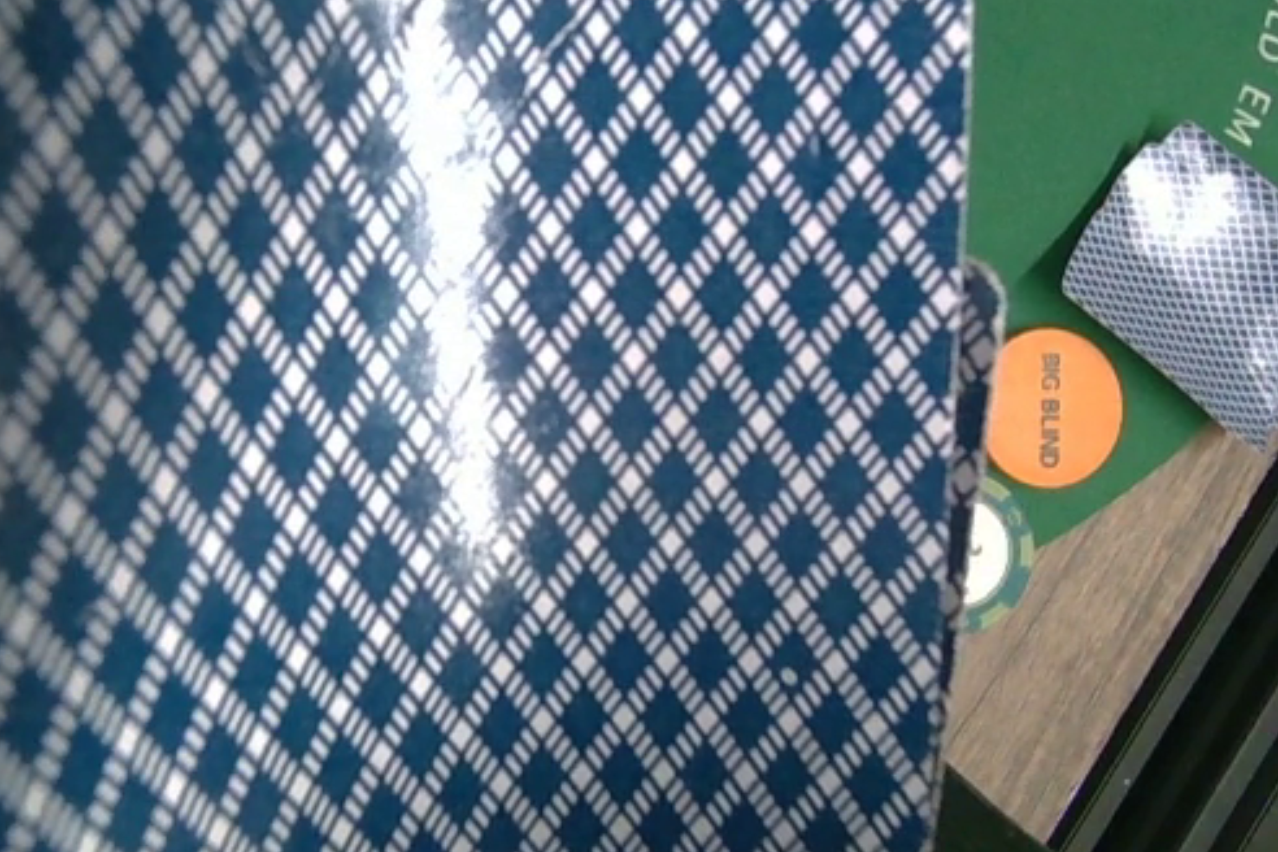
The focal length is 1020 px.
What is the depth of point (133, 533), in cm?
5.0
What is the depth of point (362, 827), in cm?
5.3
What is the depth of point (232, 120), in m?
0.050
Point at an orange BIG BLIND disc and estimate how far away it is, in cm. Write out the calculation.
Position in the image: (1058, 401)
Opposite edges: (1050, 488), (1065, 330)
Apparent span = √((1065 - 1050)² + (488 - 330)²) = 159 px
True span ≈ 4.8 cm
Depth = focal length · true span / apparent span = 1020 · 4.8 / 159 = 30.8 cm
